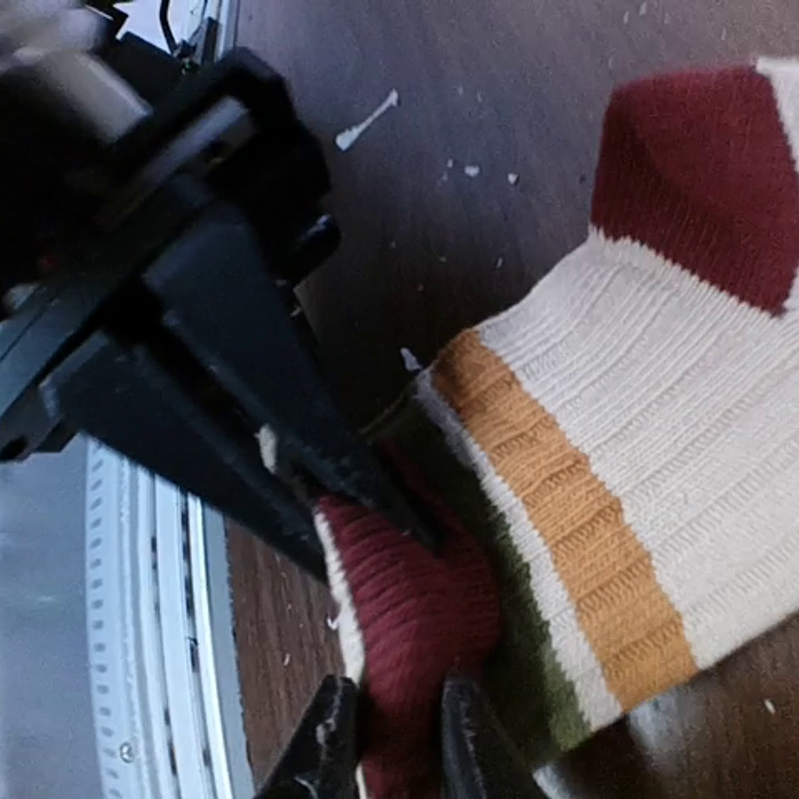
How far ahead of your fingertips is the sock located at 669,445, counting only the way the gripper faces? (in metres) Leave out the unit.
0.020
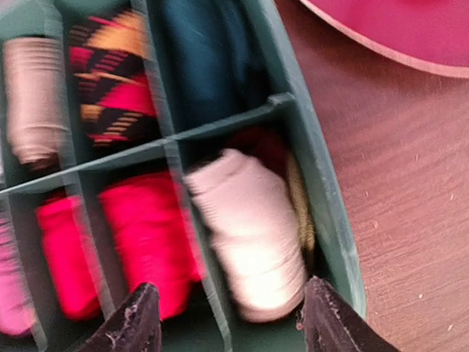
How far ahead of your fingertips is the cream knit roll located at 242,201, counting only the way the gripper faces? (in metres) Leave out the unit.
0.053
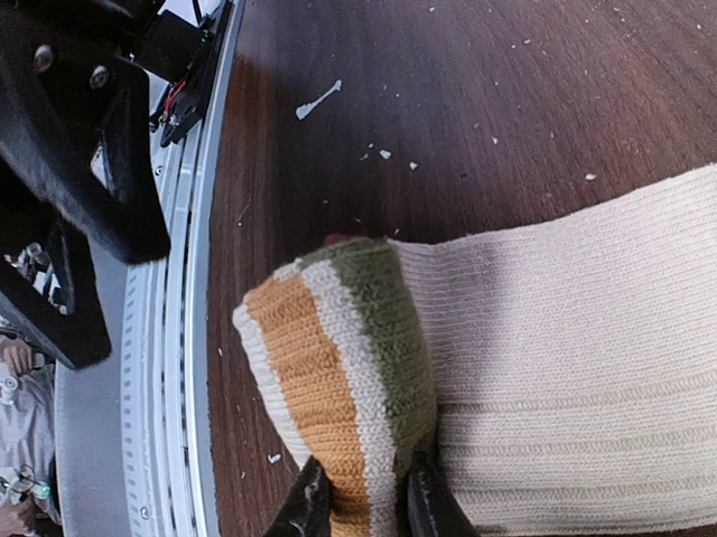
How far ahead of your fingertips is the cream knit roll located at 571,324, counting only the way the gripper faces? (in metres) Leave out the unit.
0.009
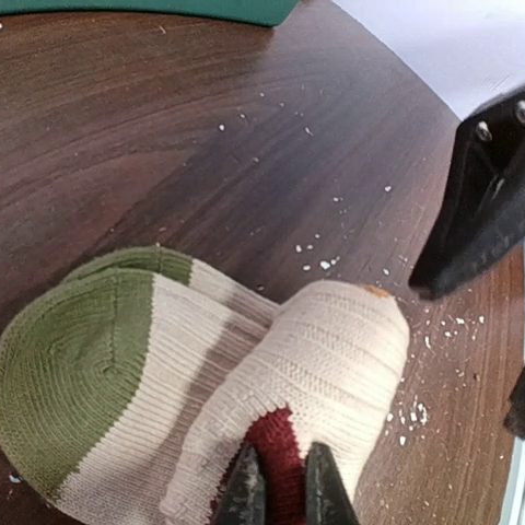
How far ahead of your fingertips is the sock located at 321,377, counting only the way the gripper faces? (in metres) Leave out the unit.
0.010
